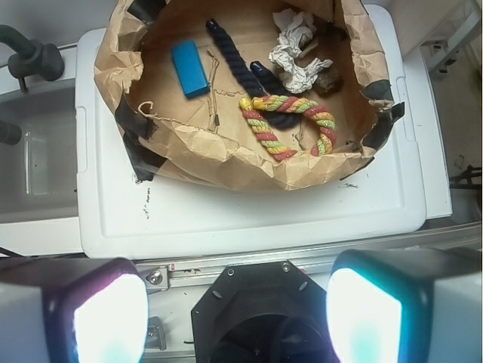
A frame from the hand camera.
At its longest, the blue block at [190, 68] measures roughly 6.9 centimeters.
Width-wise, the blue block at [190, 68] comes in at 3.2 centimeters.
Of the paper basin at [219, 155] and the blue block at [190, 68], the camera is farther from the blue block.
